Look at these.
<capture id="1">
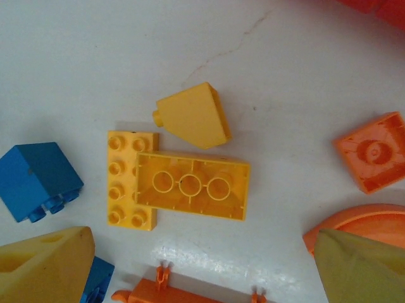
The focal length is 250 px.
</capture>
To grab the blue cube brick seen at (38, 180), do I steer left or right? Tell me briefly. It's left for the blue cube brick seen at (38, 180).
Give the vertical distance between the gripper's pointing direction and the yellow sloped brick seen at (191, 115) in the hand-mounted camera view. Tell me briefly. 0.033 metres up.
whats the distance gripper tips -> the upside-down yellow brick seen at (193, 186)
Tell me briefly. About 0.049 metres straight-line.
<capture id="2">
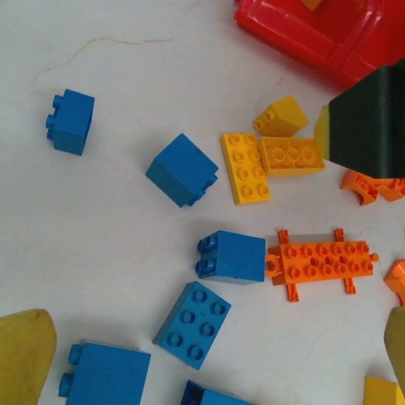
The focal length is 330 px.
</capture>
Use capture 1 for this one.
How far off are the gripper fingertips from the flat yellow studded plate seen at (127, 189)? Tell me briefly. My estimate: 0.082 metres.
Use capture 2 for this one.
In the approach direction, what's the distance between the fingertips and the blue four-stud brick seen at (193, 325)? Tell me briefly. Estimated 0.092 metres.
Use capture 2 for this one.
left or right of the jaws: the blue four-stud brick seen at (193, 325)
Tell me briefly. Left, that's it.
